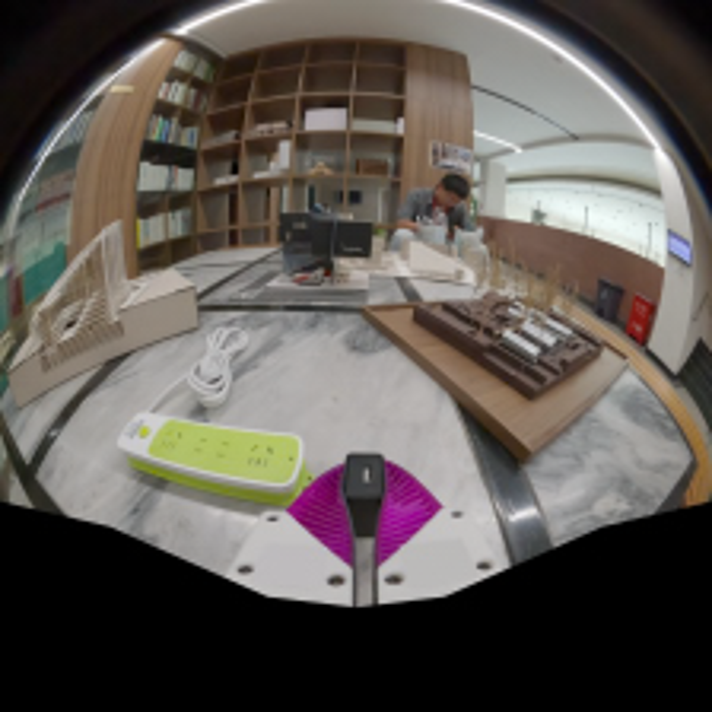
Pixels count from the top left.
- the spot at (x=173, y=249) camera depth: 2.325 m
- nearer of the spot at (x=360, y=192) and the spot at (x=398, y=373): The spot at (x=398, y=373)
- the spot at (x=246, y=309) distance from viewpoint: 0.586 m
- sensor-to-spot at (x=516, y=357) distance: 0.373 m
- the spot at (x=246, y=309) → the spot at (x=443, y=192) length: 1.754 m
- the spot at (x=217, y=545) camera distance: 0.153 m
